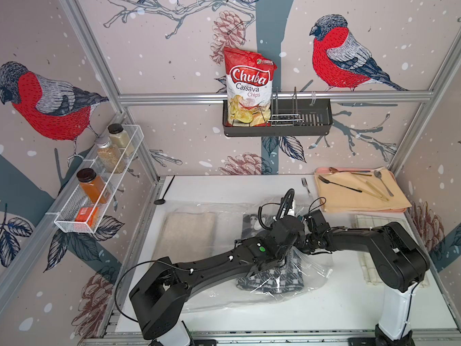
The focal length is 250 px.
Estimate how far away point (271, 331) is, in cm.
80.8
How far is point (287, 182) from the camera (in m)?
1.233
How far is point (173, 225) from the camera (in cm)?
101.7
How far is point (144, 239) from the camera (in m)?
1.025
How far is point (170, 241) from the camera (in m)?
0.967
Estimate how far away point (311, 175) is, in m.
1.246
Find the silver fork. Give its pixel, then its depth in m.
(304, 182), 1.205 m
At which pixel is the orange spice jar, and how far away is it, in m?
(93, 188), 0.682 m
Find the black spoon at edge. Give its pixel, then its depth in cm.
(161, 201), 114.1 cm
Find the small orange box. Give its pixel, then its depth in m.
(90, 213), 0.652 m
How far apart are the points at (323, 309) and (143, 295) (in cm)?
60.2
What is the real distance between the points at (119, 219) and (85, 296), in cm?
30.1
